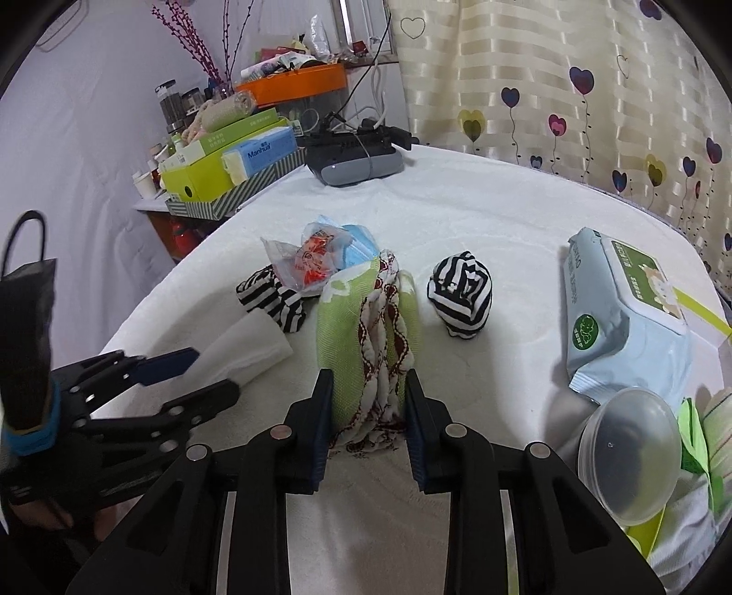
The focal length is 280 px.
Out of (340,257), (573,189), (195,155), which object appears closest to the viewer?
(340,257)

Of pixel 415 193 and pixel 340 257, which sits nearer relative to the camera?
pixel 340 257

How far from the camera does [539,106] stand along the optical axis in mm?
383

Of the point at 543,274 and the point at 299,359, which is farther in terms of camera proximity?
the point at 543,274

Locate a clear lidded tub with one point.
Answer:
[627,453]

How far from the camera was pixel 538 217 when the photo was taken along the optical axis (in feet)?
0.914

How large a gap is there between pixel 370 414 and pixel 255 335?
118 mm

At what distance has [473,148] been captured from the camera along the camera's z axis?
1.661 ft

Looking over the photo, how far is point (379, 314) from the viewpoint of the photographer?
0.395ft

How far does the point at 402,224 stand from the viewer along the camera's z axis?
29.2 centimetres

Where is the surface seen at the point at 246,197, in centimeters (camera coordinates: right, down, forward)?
(-20.4, -19.1, 43.4)

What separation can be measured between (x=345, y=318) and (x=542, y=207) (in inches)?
12.48

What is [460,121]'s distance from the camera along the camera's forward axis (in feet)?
1.568

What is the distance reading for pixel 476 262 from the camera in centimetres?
20.2

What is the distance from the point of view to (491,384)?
0.537 feet

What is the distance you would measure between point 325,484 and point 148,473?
0.317 feet

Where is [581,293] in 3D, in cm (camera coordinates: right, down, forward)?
(15.6, -1.0, 15.8)

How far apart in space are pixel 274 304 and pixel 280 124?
0.512m
